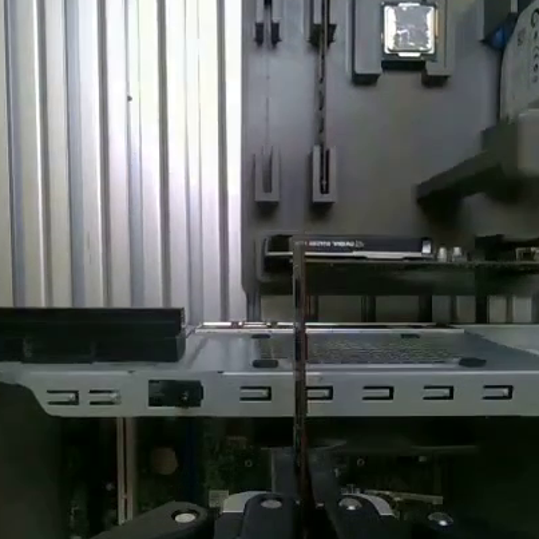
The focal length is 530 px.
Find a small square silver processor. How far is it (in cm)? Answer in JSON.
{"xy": [408, 22], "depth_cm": 33.2}
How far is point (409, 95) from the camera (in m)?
0.35
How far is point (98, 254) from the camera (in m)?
0.35
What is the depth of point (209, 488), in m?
0.35
